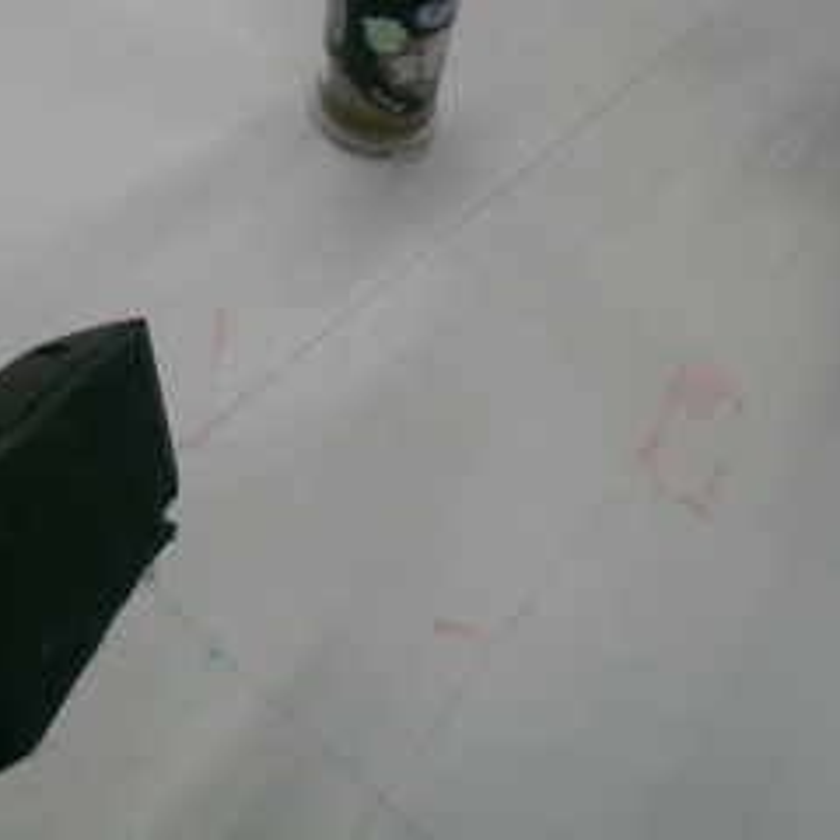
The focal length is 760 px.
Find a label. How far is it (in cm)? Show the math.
Location: (386, 33)
Opposite edges: (334, 57), (442, 57)
Size in the image = 442 - 334 = 108 px
True size ≈ 3.2 cm
Distance = focal length · true size / size in the image = 760 · 3.2 / 108 = 22.5 cm
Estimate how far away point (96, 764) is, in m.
0.155
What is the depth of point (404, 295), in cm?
22.9
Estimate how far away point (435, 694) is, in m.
0.179
